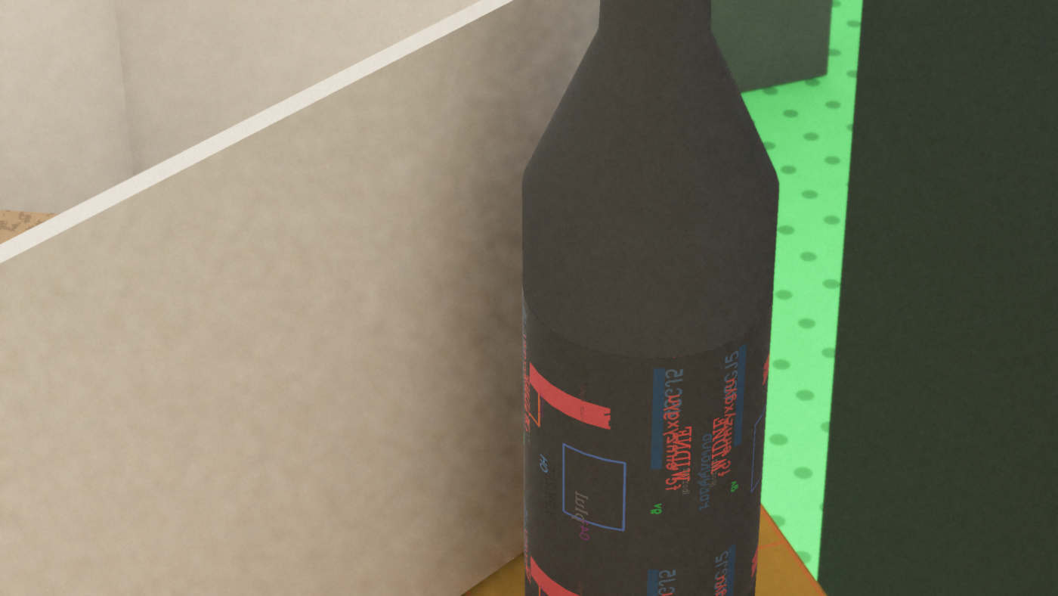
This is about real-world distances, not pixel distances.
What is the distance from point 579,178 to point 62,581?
7.32 inches

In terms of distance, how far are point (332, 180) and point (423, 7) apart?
0.142 metres

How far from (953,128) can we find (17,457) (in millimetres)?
737

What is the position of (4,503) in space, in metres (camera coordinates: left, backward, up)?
(0.143, -0.705, -0.056)

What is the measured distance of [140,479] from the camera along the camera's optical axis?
743 millimetres

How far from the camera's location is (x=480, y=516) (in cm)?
88.1

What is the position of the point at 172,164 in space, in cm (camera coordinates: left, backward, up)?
(9.7, -70.7, 3.6)

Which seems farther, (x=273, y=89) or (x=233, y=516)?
(x=273, y=89)

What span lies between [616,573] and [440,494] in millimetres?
81

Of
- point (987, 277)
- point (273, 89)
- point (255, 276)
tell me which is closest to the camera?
point (255, 276)

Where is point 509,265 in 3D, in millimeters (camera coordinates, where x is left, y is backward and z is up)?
(6, -835, 11)

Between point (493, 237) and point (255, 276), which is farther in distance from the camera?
point (493, 237)

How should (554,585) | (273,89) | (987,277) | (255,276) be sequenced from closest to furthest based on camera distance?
(255,276) → (554,585) → (273,89) → (987,277)

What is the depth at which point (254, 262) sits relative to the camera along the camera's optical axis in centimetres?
74.2

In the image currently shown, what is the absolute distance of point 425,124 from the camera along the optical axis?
2.541 ft

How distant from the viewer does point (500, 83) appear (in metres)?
0.794

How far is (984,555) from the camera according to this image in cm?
140.4

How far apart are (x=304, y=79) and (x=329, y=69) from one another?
0.053 ft

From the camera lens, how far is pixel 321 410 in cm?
79.3

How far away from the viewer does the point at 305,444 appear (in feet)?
2.603

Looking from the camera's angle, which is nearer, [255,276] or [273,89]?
[255,276]

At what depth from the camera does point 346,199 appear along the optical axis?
76.1 centimetres
